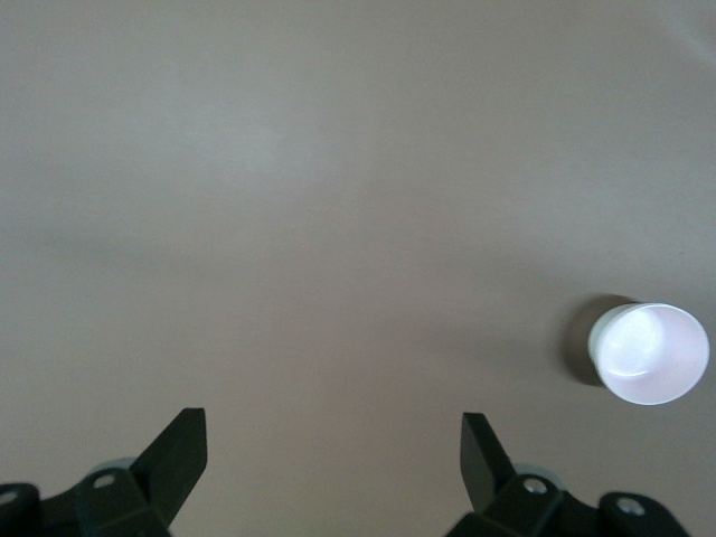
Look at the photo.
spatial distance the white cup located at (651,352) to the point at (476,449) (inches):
20
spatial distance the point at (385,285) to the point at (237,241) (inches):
8
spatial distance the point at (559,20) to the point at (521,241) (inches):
10
